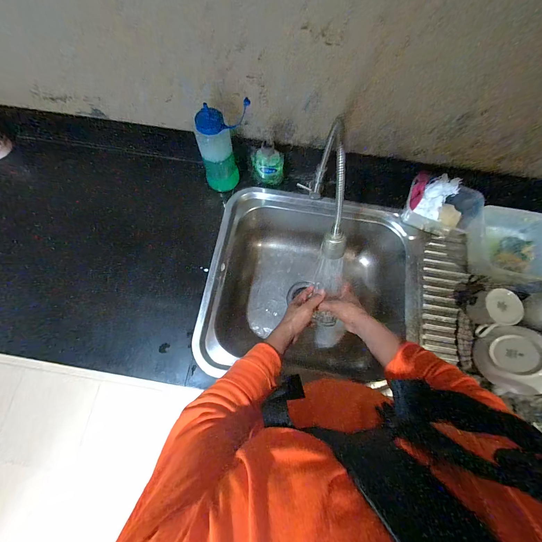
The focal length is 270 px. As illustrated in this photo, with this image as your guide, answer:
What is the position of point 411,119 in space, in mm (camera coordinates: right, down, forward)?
(299, -323, 576)

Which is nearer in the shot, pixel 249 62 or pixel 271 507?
pixel 271 507

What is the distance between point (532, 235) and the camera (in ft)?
2.168

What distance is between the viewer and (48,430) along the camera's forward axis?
5.445 feet

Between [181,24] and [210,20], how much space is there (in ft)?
0.195

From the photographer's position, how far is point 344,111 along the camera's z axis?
1.890 feet

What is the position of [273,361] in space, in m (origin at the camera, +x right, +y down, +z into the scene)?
(0.004, 0.165, 0.495)

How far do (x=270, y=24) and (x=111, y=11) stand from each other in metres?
0.307

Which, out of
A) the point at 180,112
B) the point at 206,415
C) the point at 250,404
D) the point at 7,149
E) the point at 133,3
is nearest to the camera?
the point at 206,415

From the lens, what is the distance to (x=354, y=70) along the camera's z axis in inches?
19.66

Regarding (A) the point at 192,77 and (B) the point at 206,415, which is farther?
(A) the point at 192,77

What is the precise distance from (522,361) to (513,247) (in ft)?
0.876

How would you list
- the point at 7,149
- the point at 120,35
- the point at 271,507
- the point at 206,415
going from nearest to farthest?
the point at 271,507
the point at 206,415
the point at 120,35
the point at 7,149

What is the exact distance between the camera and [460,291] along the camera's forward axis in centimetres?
66.5

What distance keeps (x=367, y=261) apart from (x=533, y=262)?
387mm

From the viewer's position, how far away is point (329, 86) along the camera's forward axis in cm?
53.5

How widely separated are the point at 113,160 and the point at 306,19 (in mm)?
632

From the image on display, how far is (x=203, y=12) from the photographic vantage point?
1.484 feet

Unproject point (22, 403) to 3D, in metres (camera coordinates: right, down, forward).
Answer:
(-1.339, 0.713, 1.452)

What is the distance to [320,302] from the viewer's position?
1.921 ft

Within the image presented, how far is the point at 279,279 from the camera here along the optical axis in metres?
0.875

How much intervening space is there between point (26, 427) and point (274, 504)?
2025 mm

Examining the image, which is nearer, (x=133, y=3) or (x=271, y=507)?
(x=271, y=507)
